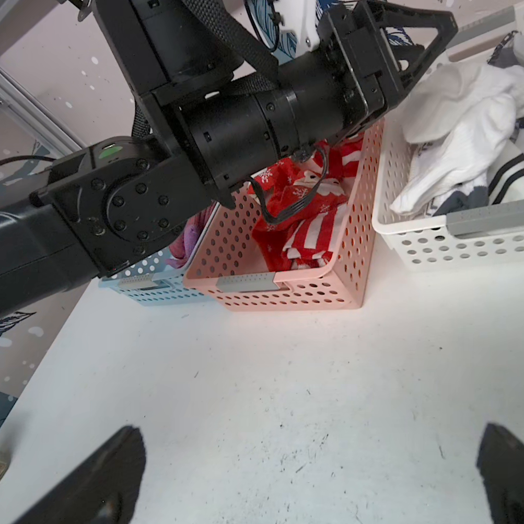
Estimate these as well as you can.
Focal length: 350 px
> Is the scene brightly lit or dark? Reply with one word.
Bright
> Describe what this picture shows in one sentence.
A black robot arm reaches over a white table where blue, pink and white perforated baskets hold fabric items sorted roughly by colour.
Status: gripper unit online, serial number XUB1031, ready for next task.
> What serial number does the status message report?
The reported serial number is XUB1031.
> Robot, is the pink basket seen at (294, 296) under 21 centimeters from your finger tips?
No
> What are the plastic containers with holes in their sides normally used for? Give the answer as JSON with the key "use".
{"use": "storing and organizing items"}
